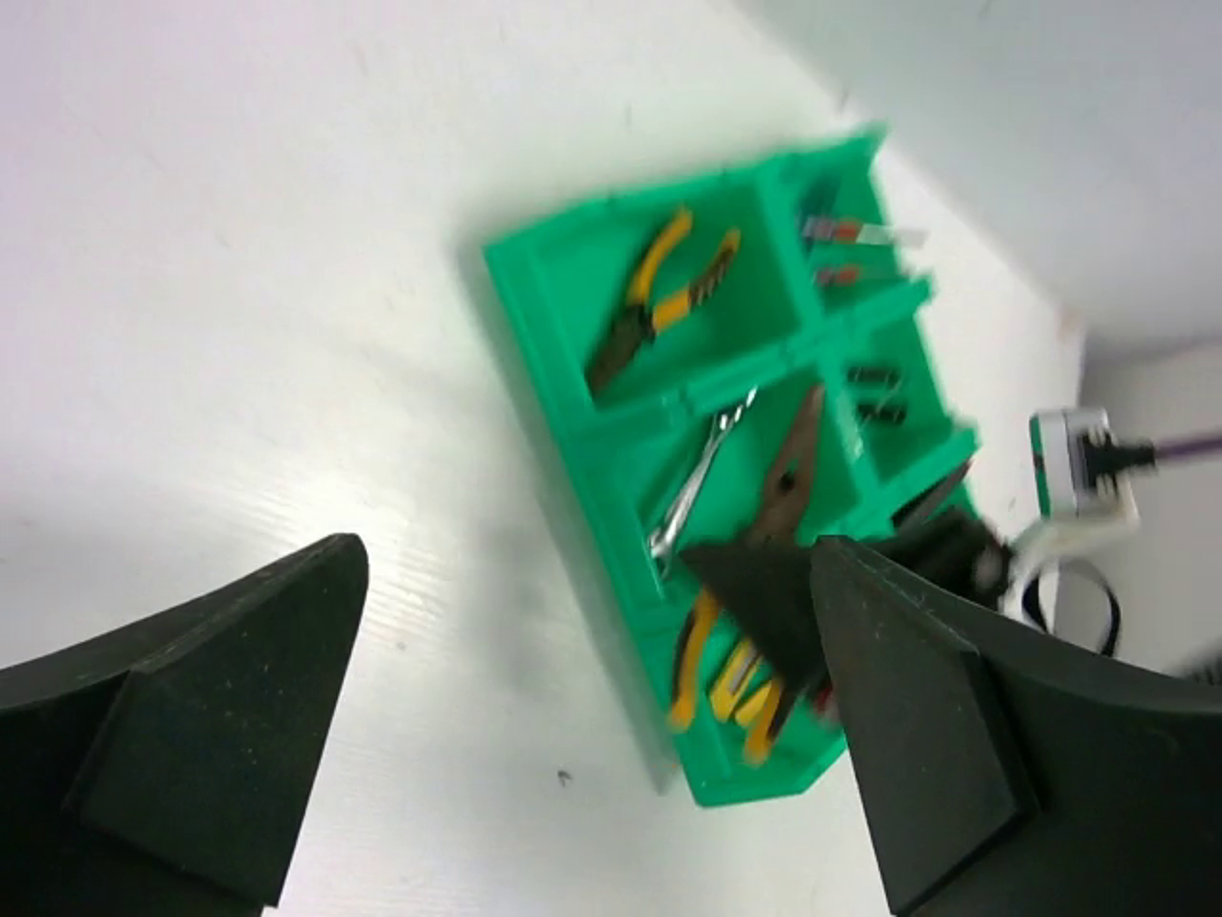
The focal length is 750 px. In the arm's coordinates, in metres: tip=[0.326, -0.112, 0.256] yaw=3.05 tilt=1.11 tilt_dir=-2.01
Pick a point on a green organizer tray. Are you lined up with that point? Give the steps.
Green organizer tray: at (778, 335)
Where the gripper would land if lowered straight down: (305, 555)
Error right in the image: about 0.274 m
Error up in the image: about 0.142 m
Image right, in the arm's axes = (cos(yaw), sin(yaw)) = (cos(3.05), sin(3.05)) = (-0.996, 0.091)
Image up, in the arm's axes = (-sin(yaw), cos(yaw)) = (-0.091, -0.996)
Move = error right * image right + error up * image up = 0.274 * (-0.996, 0.091) + 0.142 * (-0.091, -0.996) = (-0.286, -0.116) m
Goal = tip + move = (0.326, -0.112) + (-0.286, -0.116) = (0.040, -0.228) m
Distance to move = sqrt((-0.286)^2 + (-0.116)^2) = 0.309 m
Lined up (within 0.02 m)? 0.309 >= 0.02, so no
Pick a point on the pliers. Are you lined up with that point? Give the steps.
Pliers: at (638, 323)
Where the gripper would land if lowered straight down: (305, 555)
Error right in the image: about 0.188 m
Error up in the image: about 0.144 m
Image right, in the arm's axes = (cos(yaw), sin(yaw)) = (cos(3.05), sin(3.05)) = (-0.996, 0.091)
Image up, in the arm's axes = (-sin(yaw), cos(yaw)) = (-0.091, -0.996)
Move = error right * image right + error up * image up = 0.188 * (-0.996, 0.091) + 0.144 * (-0.091, -0.996) = (-0.200, -0.126) m
Goal = tip + move = (0.326, -0.112) + (-0.200, -0.126) = (0.126, -0.238) m
Distance to move = sqrt((-0.200)^2 + (-0.126)^2) = 0.236 m
Lined up (within 0.02 m)? 0.236 >= 0.02, so no
